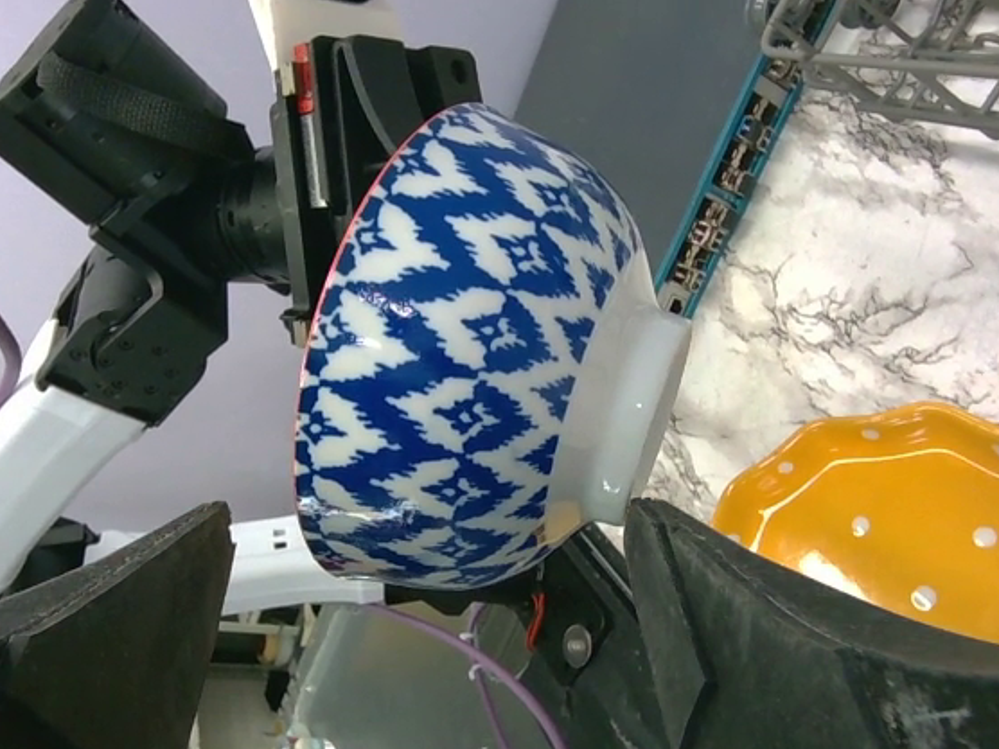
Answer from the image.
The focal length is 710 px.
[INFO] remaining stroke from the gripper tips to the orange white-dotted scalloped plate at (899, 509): 8 centimeters
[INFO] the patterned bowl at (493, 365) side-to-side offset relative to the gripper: 1 centimeter to the right
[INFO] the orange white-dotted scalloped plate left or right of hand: Right
